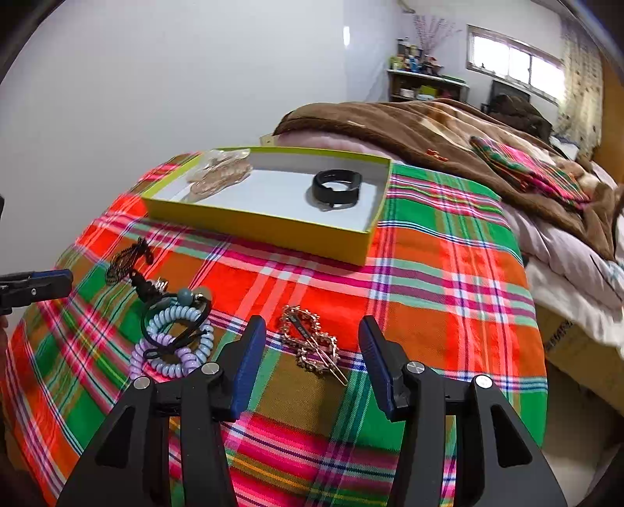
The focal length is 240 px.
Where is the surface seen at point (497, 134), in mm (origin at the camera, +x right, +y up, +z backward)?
(770, 525, -654)

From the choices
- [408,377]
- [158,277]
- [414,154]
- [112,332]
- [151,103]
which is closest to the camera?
[408,377]

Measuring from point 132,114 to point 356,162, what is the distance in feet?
3.00

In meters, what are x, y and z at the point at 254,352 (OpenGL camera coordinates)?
(-0.024, -0.038, -0.094)

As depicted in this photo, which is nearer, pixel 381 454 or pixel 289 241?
pixel 381 454

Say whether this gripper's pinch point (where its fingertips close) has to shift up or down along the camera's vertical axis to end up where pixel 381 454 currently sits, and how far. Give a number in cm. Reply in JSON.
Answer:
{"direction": "down", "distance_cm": 6.3}

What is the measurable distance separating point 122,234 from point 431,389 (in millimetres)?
344

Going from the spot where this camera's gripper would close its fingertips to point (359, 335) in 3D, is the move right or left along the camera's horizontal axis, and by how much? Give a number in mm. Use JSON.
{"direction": "right", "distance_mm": 24}

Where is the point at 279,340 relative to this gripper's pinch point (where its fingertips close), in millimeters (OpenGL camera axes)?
(-20, -12, -15)

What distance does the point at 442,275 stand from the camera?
0.17 metres

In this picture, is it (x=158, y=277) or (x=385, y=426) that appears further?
(x=158, y=277)

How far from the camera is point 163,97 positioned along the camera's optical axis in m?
0.65

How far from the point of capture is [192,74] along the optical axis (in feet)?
2.23

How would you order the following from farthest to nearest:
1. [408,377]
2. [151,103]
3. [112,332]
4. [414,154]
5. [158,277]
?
[151,103] → [414,154] → [158,277] → [112,332] → [408,377]

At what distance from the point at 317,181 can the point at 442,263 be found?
0.493 ft

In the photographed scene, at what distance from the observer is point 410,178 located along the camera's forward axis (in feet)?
0.92

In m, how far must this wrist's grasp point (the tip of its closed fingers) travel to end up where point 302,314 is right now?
0.02

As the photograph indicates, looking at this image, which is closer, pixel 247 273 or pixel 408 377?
pixel 408 377

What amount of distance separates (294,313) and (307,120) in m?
0.48

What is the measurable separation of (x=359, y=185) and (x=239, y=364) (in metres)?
0.21

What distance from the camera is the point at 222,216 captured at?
0.658 ft

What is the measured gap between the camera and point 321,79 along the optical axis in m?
1.20

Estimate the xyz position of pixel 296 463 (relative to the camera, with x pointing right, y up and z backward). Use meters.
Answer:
(-0.007, -0.103, -0.091)

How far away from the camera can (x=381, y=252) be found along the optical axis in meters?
0.19

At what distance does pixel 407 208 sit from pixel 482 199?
0.417 ft

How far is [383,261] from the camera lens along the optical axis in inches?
7.24

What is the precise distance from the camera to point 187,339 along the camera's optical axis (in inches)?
4.94
